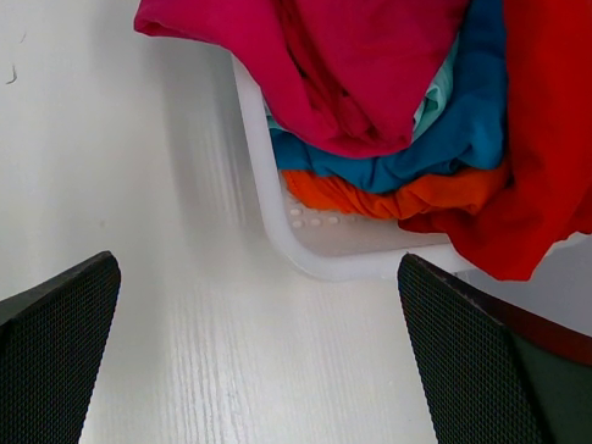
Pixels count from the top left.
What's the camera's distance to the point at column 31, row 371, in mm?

94 millimeters

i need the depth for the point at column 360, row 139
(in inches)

12 inches

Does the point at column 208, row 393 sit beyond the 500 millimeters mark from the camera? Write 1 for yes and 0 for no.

0

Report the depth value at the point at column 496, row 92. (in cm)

28 centimeters

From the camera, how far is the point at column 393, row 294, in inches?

15 inches

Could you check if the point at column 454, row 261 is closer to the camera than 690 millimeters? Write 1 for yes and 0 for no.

1

